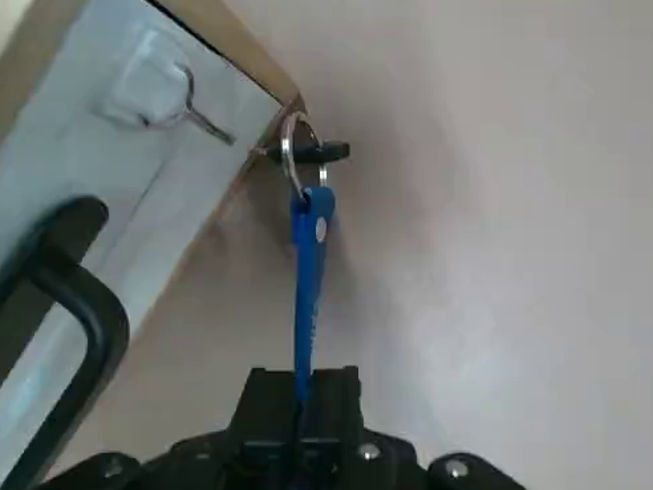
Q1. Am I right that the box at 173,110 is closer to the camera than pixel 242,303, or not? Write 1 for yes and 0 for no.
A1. 1

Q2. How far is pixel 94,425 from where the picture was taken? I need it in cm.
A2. approximately 32.4 cm

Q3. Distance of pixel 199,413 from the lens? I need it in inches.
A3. approximately 12.4 in

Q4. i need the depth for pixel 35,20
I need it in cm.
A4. approximately 9.1 cm

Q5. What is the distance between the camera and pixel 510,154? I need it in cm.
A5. approximately 27.8 cm

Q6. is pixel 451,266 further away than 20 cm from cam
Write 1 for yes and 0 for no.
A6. 1

